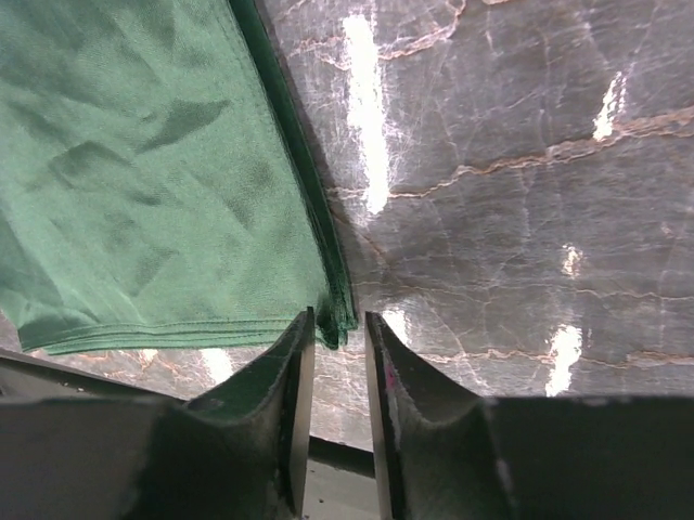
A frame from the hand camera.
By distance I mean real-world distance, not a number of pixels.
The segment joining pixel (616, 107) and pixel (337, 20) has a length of 7.3cm.
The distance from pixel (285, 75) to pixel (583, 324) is 11.8cm.
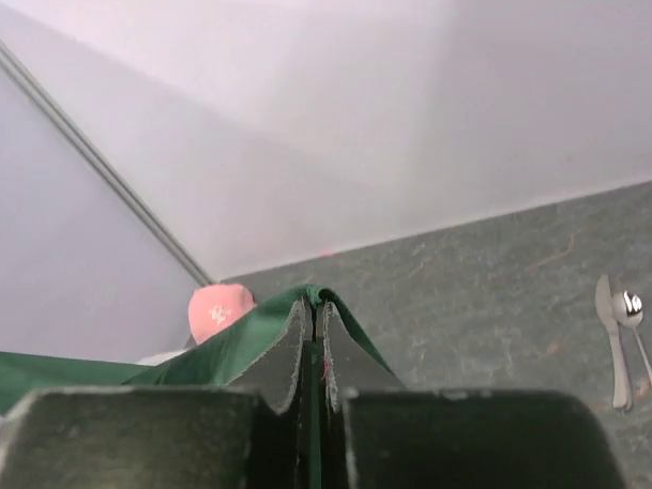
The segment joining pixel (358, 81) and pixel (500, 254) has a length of 41.3cm.
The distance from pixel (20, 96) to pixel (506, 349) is 110.1cm.
